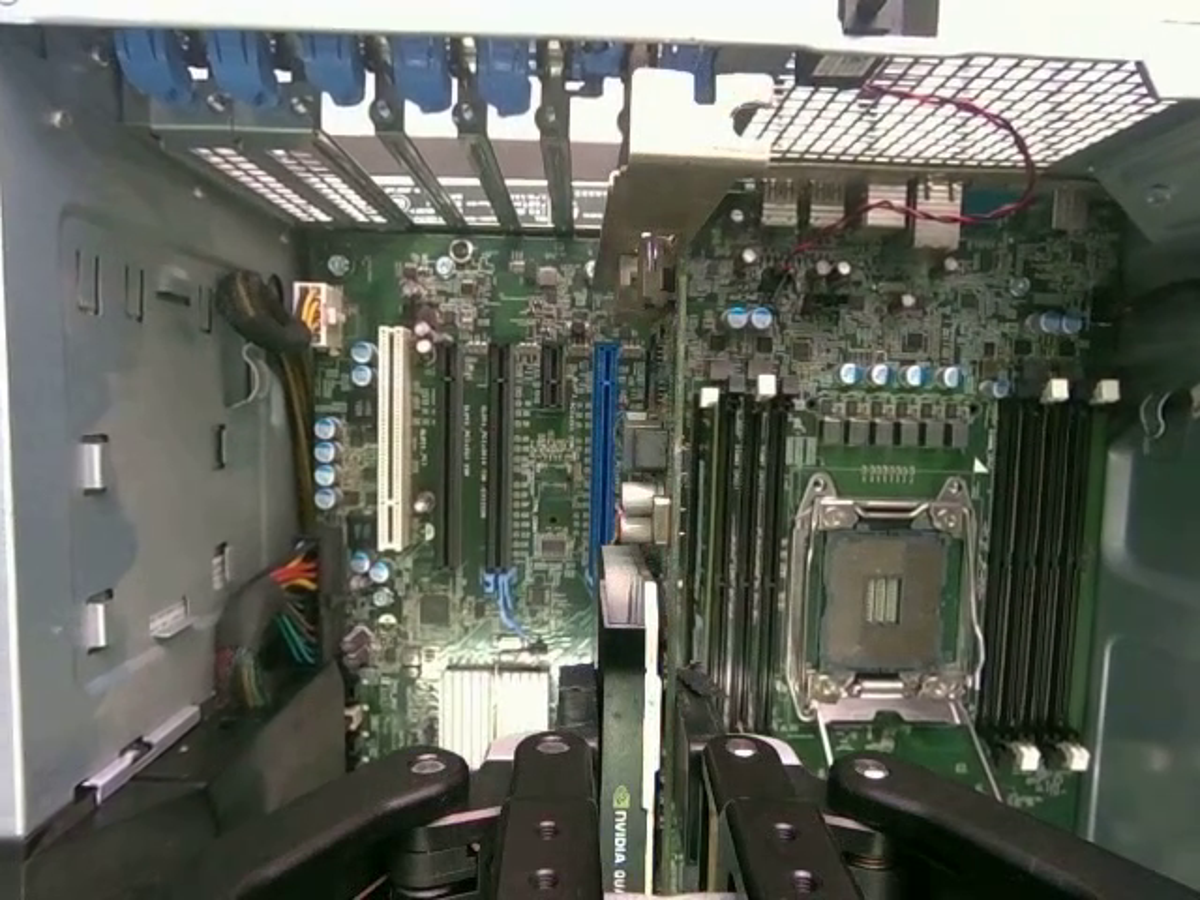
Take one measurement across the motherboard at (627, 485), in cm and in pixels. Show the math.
Real size ≈ 31.5 cm
Opposite edges: (317, 466), (1094, 515)
Size in pixels = √((1094 − 317)² + (515 − 466)²) = 779 px
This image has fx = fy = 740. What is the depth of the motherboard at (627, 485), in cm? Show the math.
Distance = focal length × real size / size in pixels = 740 × 31.5 / 779 = 29.9 cm
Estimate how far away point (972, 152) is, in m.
0.239
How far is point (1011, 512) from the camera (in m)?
0.300
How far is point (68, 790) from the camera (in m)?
0.168
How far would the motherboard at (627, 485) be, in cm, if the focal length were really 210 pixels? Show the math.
Distance = focal length × real size / size in pixels = 210 × 31.5 / 779 = 8.5 cm
